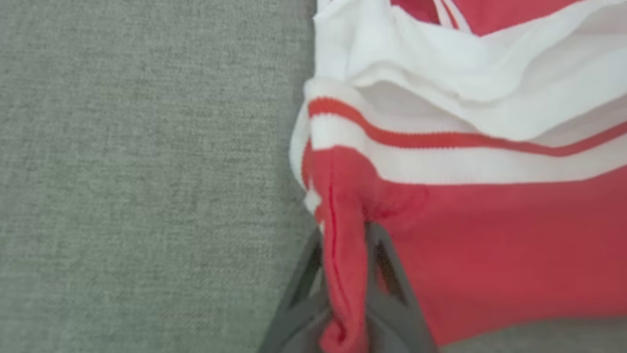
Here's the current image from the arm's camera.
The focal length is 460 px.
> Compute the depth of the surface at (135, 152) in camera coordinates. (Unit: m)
0.134 m.
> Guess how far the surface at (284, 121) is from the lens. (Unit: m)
0.144 m.
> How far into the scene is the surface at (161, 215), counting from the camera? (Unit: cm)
12.5 cm.
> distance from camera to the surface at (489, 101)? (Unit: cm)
13.3 cm.
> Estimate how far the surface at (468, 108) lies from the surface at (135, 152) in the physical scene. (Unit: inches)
3.9 in.
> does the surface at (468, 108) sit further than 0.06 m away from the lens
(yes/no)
Yes.
